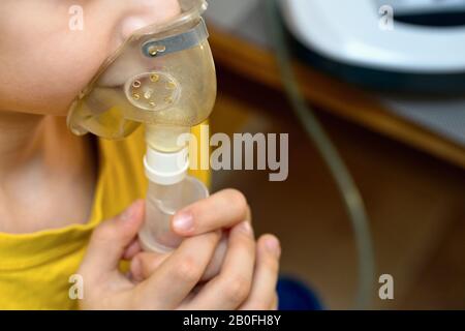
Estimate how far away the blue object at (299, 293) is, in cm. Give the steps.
Edge pixels: (278, 306), (323, 306)
Real span ≈ 3.2 cm
Span in pixels = 323 − 278 = 45 px
Focal length ≈ 1160 px
Depth = focal length × real span / span in pixels = 1160 × 3.2 / 45 = 82.5 cm
